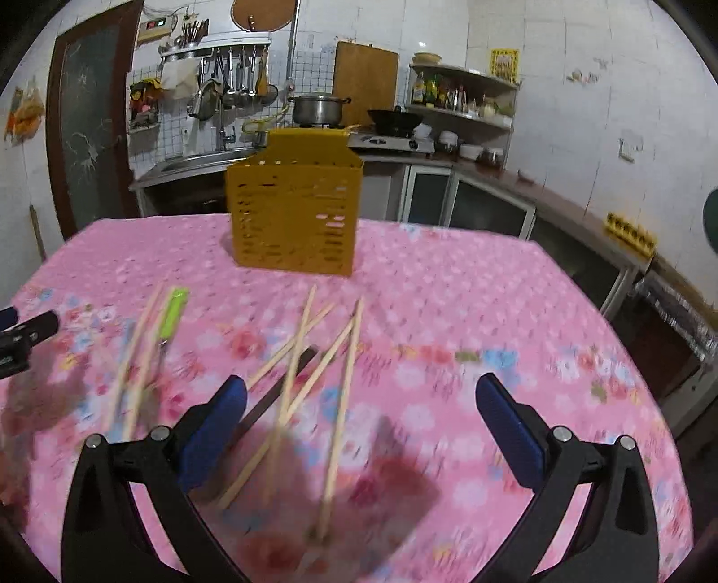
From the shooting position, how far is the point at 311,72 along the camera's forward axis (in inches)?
46.45

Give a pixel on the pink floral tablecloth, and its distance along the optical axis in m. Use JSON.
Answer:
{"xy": [471, 314], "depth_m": 0.290}

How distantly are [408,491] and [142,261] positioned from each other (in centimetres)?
42.8

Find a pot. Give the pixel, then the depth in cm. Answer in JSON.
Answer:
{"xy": [317, 108], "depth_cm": 104.5}

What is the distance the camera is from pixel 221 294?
0.904ft

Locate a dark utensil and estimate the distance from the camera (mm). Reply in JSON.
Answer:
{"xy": [274, 392], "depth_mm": 191}

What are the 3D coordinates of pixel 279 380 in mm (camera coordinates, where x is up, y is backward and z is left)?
(-66, -200, 61)

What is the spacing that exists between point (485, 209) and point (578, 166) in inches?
28.20

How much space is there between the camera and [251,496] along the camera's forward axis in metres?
0.13

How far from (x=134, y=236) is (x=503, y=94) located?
2.08 metres

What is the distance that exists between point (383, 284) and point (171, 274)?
27.1 cm

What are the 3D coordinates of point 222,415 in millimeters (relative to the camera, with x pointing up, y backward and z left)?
(-43, -82, 48)

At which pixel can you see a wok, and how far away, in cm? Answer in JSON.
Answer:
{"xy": [395, 119], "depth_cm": 120.0}

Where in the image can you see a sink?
(198, 157)

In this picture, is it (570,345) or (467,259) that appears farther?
(467,259)

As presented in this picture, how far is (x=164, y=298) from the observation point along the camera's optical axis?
0.26 m

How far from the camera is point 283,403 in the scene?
7.16 inches

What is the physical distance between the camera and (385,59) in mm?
1267

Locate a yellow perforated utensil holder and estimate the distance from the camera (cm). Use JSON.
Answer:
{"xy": [294, 215], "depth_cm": 28.7}

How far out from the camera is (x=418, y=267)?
363 millimetres

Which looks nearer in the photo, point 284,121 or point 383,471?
point 383,471

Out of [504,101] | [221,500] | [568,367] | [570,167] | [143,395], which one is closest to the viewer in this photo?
[221,500]

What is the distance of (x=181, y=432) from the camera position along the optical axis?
0.206 ft
